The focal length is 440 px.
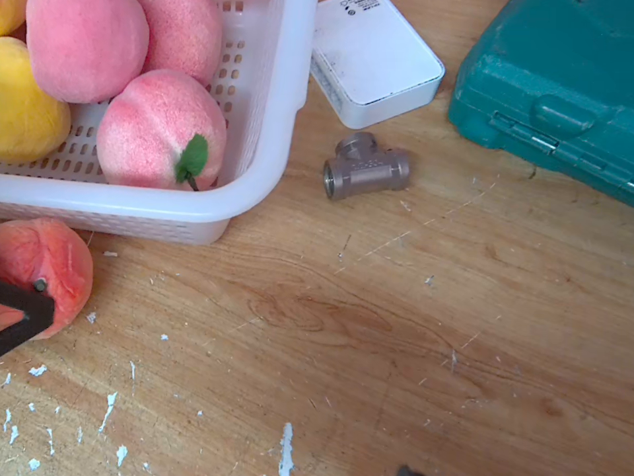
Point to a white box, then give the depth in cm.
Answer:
(374,55), 34.8 cm

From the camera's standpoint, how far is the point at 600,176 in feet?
1.021

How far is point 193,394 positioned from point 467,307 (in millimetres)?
164

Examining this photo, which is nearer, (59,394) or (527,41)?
(59,394)

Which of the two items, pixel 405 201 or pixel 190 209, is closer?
pixel 190 209

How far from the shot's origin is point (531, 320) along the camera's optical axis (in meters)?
0.294

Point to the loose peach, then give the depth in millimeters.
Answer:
(30,252), 205 millimeters

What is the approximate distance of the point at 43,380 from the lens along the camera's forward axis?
0.234 metres

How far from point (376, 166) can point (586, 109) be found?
0.351 ft

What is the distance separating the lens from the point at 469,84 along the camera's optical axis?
1.042ft

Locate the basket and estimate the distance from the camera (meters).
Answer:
(85, 30), 0.221 meters

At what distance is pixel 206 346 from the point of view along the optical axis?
0.850ft

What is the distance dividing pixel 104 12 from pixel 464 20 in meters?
0.286

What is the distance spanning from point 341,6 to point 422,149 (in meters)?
0.125

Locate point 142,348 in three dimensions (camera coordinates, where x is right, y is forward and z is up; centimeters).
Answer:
(-10.5, 25.3, -6.3)

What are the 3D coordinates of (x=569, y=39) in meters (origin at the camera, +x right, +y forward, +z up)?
(0.137, 0.316, 0.106)

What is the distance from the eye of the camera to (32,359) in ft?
0.783

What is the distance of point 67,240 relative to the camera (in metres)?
0.223

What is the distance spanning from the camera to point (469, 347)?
282 millimetres

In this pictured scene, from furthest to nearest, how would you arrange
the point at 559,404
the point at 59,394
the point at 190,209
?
the point at 559,404
the point at 59,394
the point at 190,209

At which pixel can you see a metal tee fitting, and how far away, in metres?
[368,170], 0.302 metres
